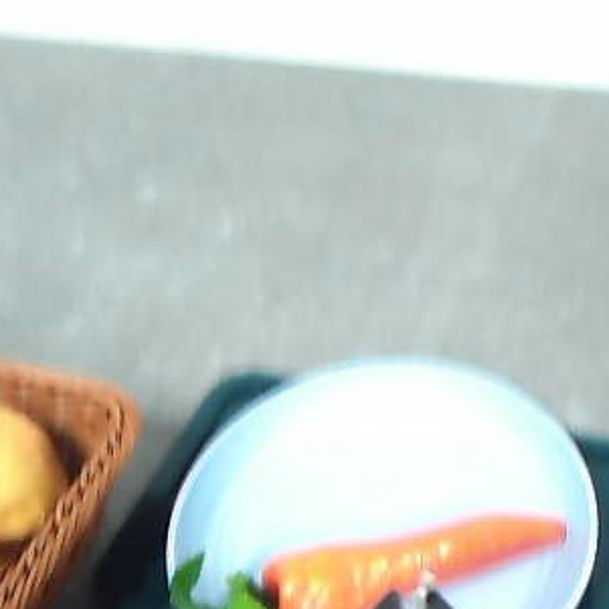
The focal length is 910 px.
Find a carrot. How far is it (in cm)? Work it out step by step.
Pixel: (328, 583)
Endpoints: (278, 603), (539, 516)
Apparent size = √((539 − 278)² + (603 − 516)²) = 275 px
Actual size ≈ 12.4 cm
Depth = focal length × actual size ÷ apparent size = 910 × 12.4 ÷ 275 = 41.0 cm
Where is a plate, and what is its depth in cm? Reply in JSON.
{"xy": [387, 446], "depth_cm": 47.5}
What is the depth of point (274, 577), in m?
0.39
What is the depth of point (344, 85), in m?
0.74
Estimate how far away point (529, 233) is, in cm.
60.2
